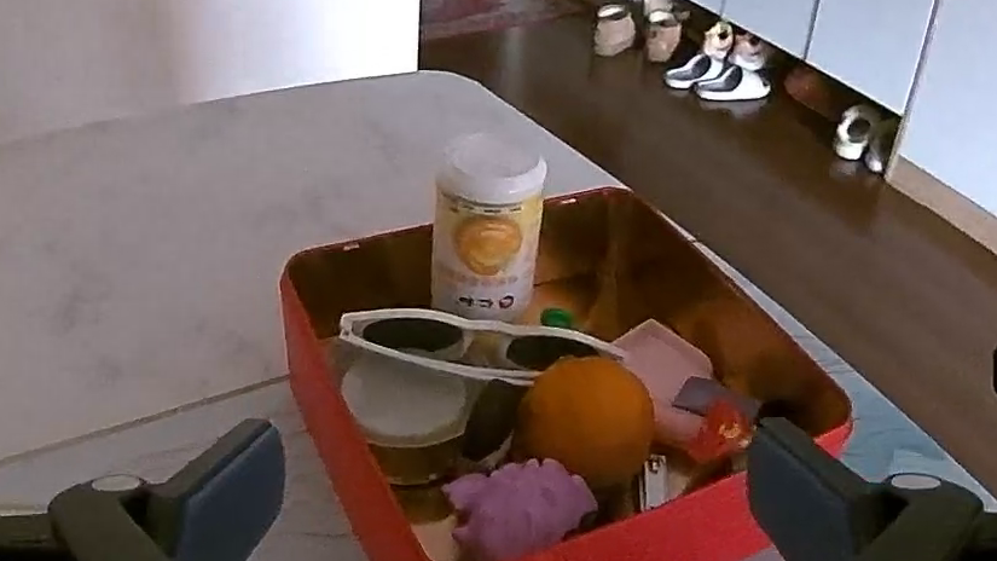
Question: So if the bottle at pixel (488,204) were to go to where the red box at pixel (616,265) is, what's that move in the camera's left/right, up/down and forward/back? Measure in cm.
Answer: Right by 6 cm / down by 3 cm / forward by 12 cm.

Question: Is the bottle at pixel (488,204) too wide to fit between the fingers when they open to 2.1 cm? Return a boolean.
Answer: True

